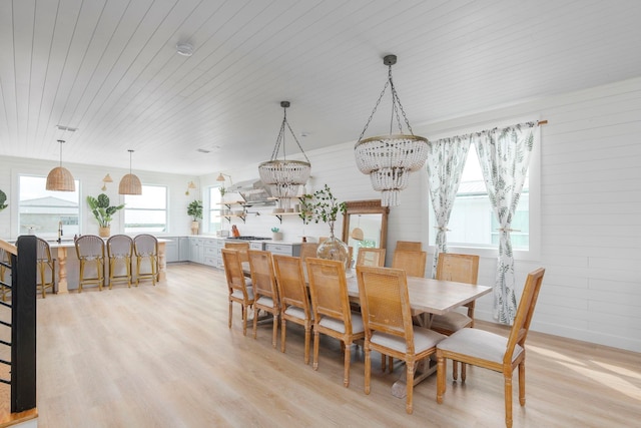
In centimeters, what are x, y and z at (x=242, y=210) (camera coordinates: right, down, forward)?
(-200, -8, 869)

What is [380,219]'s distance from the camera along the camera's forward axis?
5.42 meters

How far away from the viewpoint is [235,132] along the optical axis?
5418 mm

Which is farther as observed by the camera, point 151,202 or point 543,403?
point 151,202

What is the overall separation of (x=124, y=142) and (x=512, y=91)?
605 centimetres

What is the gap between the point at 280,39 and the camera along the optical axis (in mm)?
2633

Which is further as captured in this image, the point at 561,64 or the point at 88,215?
the point at 88,215

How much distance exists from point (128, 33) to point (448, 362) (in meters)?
3.82

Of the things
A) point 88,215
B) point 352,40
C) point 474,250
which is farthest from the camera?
point 88,215

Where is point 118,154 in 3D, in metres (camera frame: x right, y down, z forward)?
(-4.24, -1.24, 7.08)

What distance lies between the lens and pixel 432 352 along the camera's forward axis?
2400 millimetres

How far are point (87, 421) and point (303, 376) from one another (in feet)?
4.95

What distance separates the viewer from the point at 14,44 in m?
2.70

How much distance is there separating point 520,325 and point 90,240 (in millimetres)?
6548

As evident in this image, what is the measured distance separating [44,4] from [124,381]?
9.09ft

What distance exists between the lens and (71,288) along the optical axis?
245 inches

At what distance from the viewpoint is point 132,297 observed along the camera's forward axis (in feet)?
18.4

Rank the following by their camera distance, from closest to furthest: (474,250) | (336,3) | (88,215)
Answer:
(336,3), (474,250), (88,215)

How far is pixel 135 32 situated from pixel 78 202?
24.3ft

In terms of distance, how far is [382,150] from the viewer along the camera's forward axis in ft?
8.37

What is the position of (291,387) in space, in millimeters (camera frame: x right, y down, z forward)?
(-222, 1348, 2623)

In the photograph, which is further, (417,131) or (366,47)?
(417,131)

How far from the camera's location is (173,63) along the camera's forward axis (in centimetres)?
304
